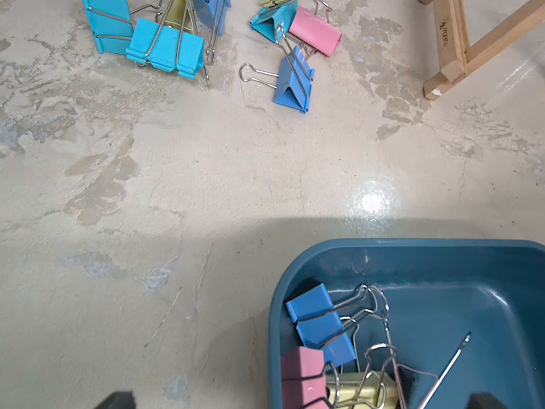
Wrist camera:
If this photo were flipped horizontally, would the blue binder clip at (105,0) appear on the left or right side of the gripper?
(A) left (B) right
Answer:
B
If the robot's leftward approach in the camera view was meant to end in line with the blue binder clip at (105,0), which error did it make, stopped short or overshot?
(A) stopped short (B) overshot
Answer:
A
